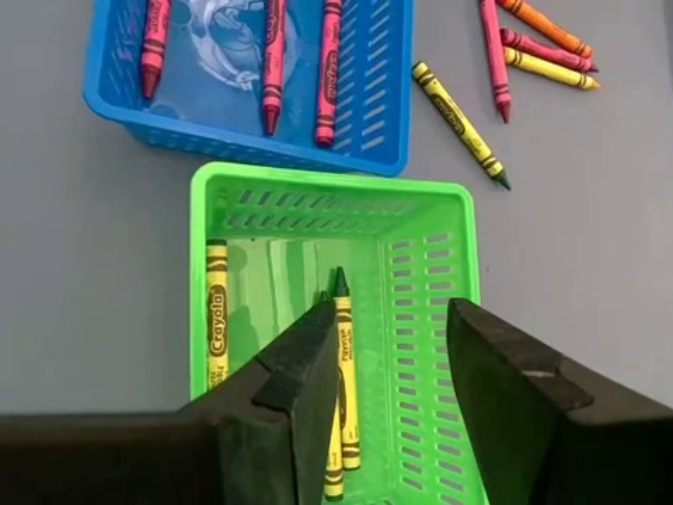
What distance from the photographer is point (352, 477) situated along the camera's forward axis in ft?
0.687

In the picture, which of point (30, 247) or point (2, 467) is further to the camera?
point (30, 247)

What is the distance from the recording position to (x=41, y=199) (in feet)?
0.573

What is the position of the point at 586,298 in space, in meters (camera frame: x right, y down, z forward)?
(0.163, 0.030, 0.290)

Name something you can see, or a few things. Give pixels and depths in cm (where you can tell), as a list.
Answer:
- yellow crayon (216, 303): 17.9 cm
- blue tray (379, 84): 19.5 cm
- green tray (428, 267): 21.0 cm
- green crayon (345, 344)

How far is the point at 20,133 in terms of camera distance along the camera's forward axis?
0.174 meters

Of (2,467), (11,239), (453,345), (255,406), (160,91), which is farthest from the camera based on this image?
(160,91)

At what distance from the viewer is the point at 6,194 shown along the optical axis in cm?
17.0

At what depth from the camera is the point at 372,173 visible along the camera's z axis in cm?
17.2

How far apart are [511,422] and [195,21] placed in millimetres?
207

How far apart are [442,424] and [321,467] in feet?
0.420

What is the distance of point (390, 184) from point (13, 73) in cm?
15.1

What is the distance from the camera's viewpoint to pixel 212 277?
0.179 metres

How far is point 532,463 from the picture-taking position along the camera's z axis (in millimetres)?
66

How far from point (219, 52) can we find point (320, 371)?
178 millimetres

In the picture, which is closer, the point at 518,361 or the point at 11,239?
the point at 518,361

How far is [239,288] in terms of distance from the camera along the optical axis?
20.0 cm

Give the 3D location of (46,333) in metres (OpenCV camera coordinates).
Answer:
(-0.107, 0.030, 0.171)
